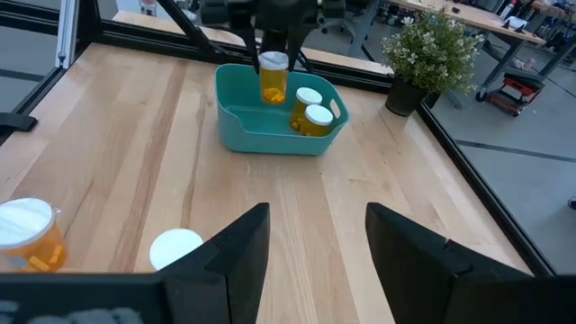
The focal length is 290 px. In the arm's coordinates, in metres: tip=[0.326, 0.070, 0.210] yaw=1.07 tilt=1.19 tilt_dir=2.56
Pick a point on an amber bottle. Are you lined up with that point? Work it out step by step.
Amber bottle: pixel (273, 76)
Spot straight below the gripper: below the picture
Gap right in the picture ≈ -0.013 m
Gap up in the picture ≈ 0.318 m
Picture right, in the arm's axes = (cos(yaw), sin(yaw)) = (cos(1.07), sin(1.07)) = (0.480, 0.877)
Picture up, in the arm's axes = (-sin(yaw), cos(yaw)) = (-0.877, 0.480)
Move = gap right · picture right + gap up · picture up = -0.013 · (0.480, 0.877) + 0.318 · (-0.877, 0.480) = (-0.285, 0.141) m
Goal = tip + move = (0.326, 0.070) + (-0.285, 0.141) = (0.041, 0.211) m
Length of the move = √((-0.285)² + 0.141²) = 0.318 m
Lined up (within 0.02 m)? 0.318 ≥ 0.02, so no
